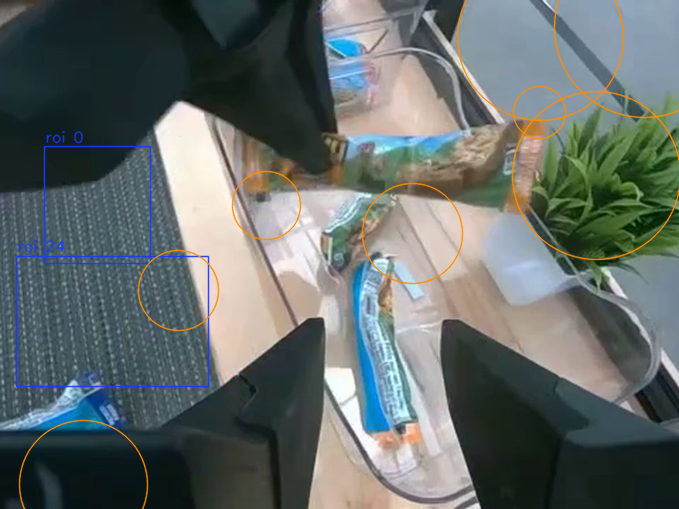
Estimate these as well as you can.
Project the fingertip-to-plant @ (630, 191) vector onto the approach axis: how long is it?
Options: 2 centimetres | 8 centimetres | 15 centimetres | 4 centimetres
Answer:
15 centimetres
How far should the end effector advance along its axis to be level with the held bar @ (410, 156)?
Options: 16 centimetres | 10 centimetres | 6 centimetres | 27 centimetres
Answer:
10 centimetres
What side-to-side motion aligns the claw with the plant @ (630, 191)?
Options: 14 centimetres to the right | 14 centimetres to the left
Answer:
14 centimetres to the right
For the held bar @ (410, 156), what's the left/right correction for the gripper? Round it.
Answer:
2 centimetres to the right
